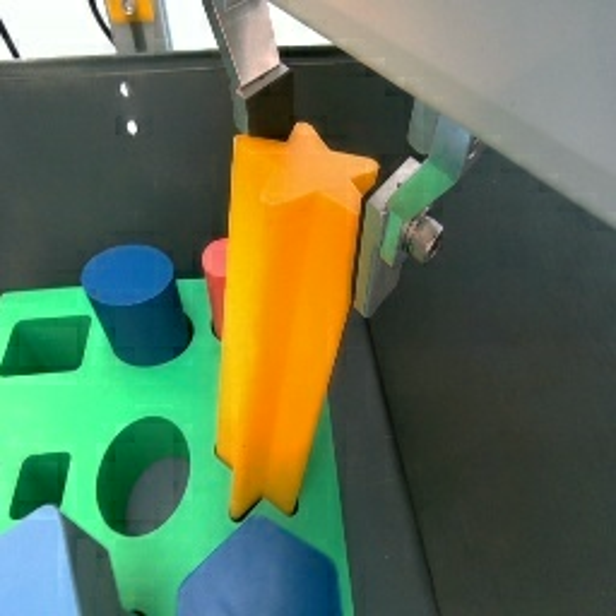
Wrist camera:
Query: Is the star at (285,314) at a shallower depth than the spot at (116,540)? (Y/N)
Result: Y.
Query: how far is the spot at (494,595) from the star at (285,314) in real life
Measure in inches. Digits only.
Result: 6.9
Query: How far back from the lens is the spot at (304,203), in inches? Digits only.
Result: 4.9
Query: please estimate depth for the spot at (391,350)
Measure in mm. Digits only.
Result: 302
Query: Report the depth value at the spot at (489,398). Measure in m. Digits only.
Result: 0.236
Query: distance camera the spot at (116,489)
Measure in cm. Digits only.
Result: 23.1
